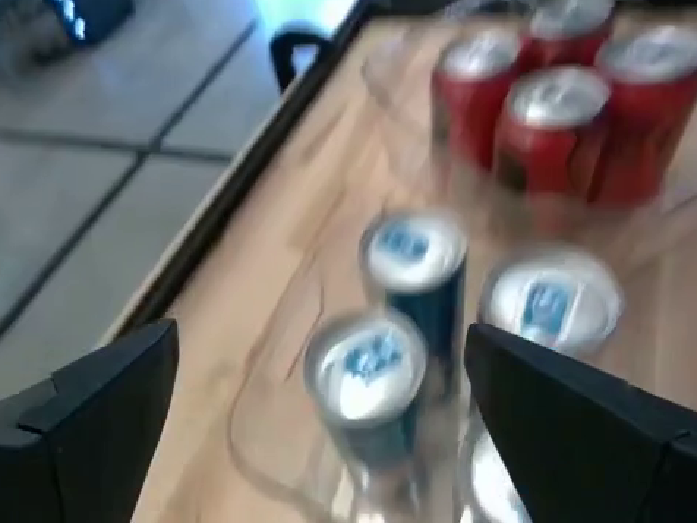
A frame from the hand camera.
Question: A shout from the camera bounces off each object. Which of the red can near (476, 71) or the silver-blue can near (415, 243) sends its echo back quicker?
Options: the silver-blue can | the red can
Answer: the silver-blue can

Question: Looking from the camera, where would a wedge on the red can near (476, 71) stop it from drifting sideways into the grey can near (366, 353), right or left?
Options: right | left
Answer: left

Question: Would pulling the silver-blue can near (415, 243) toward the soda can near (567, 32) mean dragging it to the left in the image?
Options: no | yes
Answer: no

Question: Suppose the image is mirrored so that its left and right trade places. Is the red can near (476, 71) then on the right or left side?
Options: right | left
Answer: left

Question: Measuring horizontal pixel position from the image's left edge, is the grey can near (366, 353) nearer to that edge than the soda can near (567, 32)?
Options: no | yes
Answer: yes

